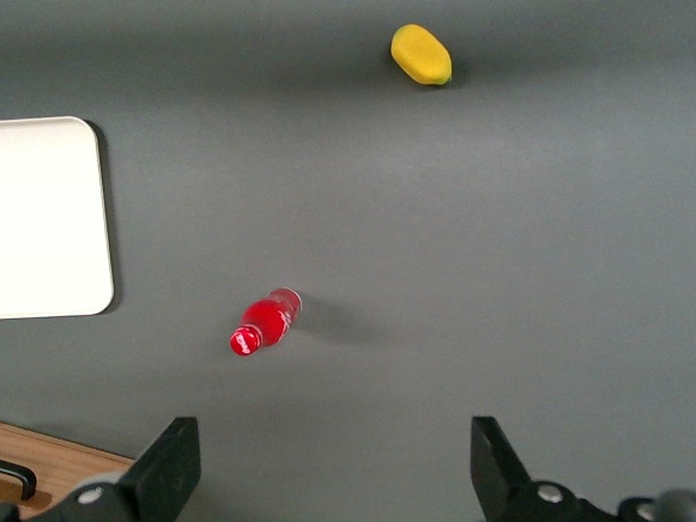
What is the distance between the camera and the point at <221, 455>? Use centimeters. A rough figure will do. Its depth is about 67cm.
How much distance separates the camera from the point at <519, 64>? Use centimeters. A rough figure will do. Around 57cm.
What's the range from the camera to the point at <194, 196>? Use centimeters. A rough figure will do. About 62cm.
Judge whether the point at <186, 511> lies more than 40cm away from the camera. yes
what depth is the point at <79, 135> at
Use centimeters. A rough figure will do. Maybe 62cm.
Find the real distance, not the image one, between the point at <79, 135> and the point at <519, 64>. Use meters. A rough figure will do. Best guess: 0.56m.
